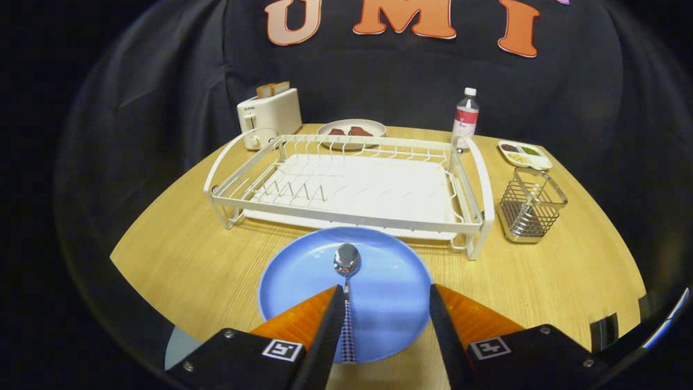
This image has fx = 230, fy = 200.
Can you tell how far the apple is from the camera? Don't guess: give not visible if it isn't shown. not visible
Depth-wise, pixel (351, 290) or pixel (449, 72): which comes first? pixel (351, 290)
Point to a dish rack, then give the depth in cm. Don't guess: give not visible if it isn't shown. (351, 188), 41.8 centimetres
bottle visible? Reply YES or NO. YES
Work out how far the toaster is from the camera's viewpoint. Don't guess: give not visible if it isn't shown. ~52.7 centimetres
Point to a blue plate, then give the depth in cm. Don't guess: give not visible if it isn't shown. (392, 285), 22.3 centimetres
